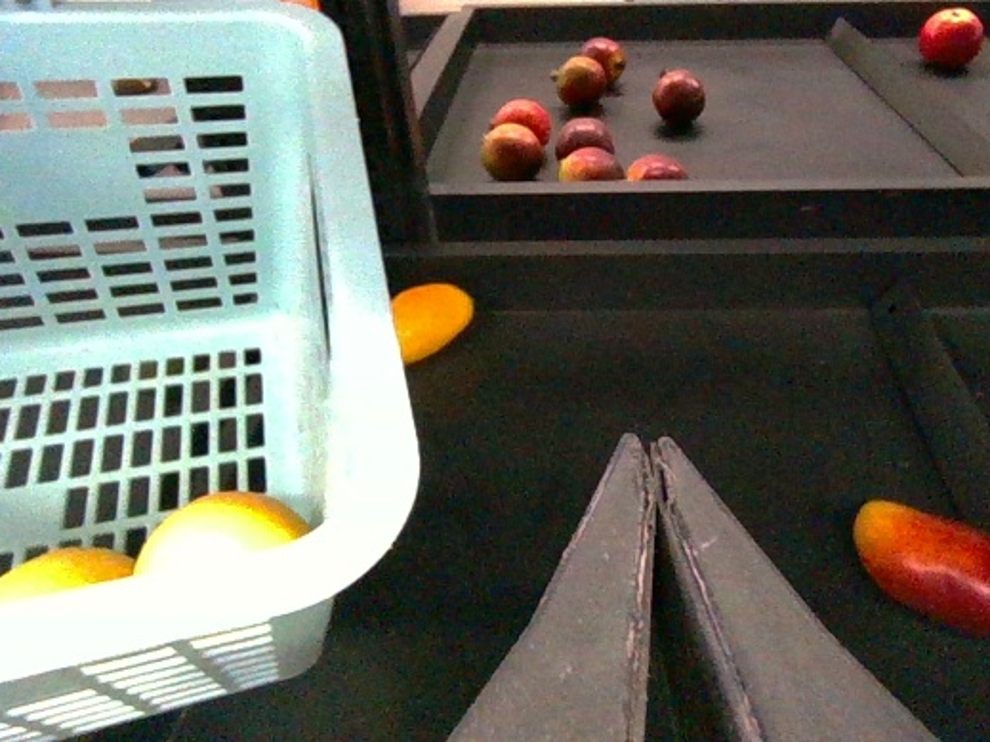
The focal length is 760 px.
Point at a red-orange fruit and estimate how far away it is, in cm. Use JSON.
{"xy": [947, 573], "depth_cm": 48.3}
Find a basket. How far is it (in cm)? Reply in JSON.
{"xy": [166, 306], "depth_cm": 42.2}
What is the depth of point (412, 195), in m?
0.789
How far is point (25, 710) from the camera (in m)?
0.249
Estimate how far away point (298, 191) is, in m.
0.386
